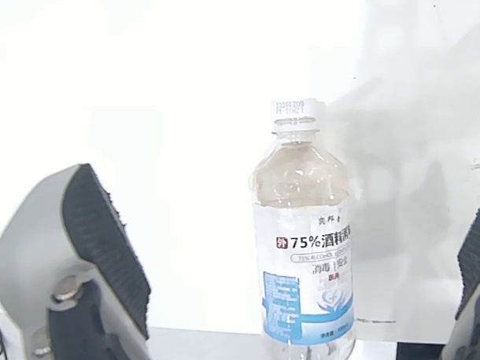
What's the span of the white label near column 303, row 247 along its longest direction? Reply in plain English.
Answer:
The maximum extent of the white label near column 303, row 247 is roughly 84 mm.
Does the white label near column 303, row 247 surpass 40 mm in width?
Answer:
yep
